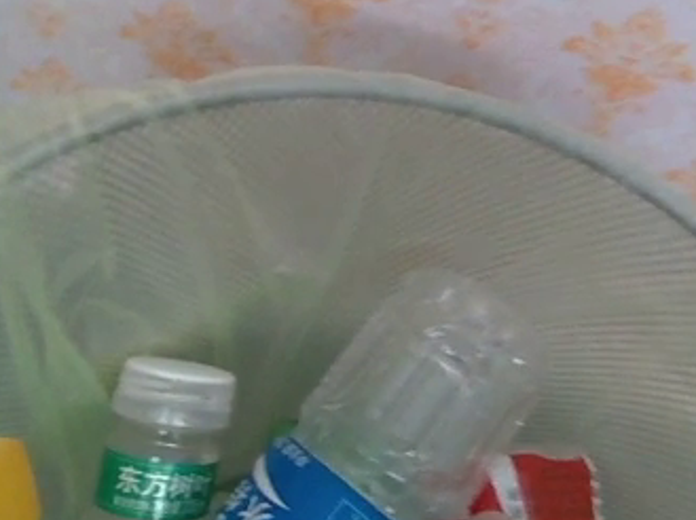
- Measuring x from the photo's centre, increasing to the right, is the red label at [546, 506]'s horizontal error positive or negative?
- Positive.
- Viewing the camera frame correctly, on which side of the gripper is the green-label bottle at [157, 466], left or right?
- Left.
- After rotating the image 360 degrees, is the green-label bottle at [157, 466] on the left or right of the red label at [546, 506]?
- Left.
